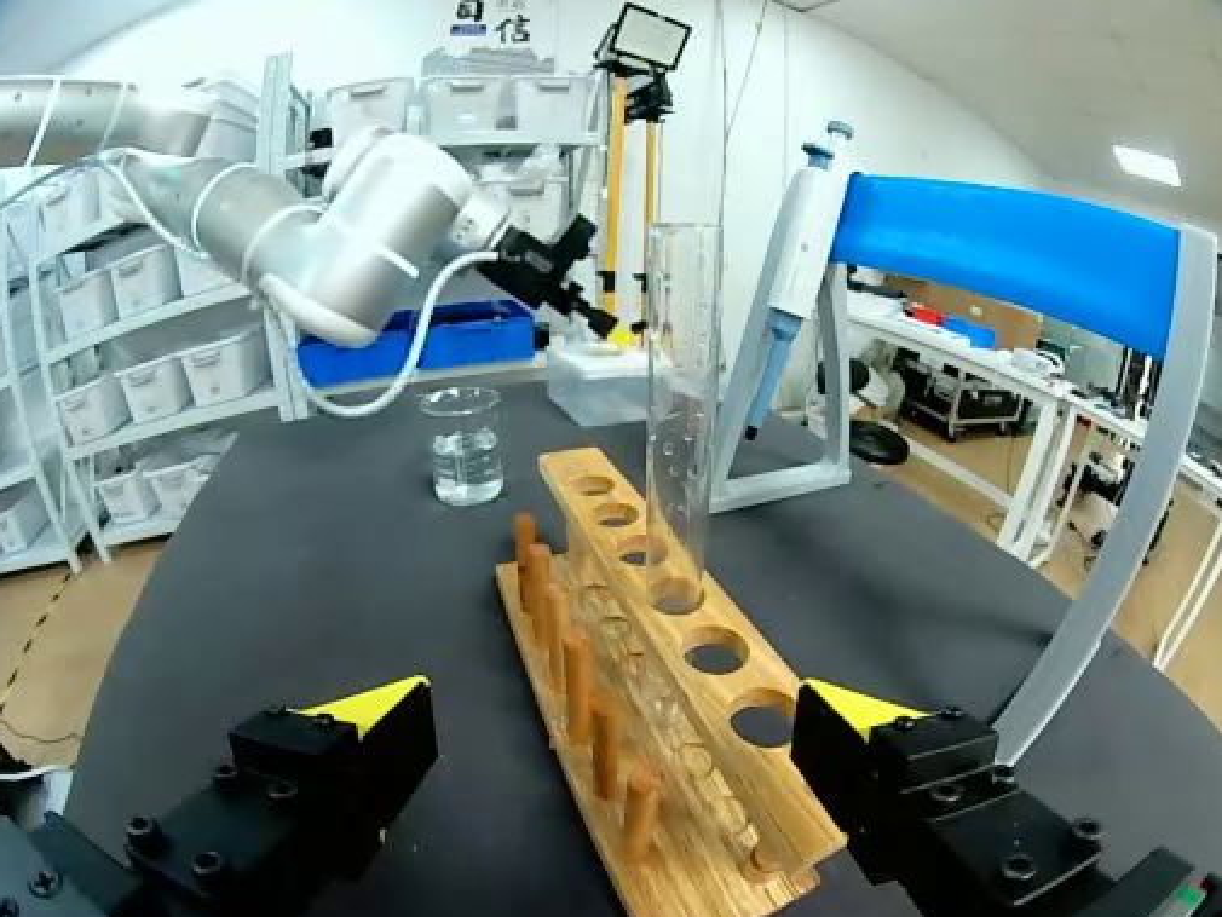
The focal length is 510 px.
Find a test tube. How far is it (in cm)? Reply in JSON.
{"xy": [686, 250], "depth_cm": 11.3}
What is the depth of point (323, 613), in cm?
28.2
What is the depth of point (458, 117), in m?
1.299
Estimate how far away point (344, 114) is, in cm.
111.8
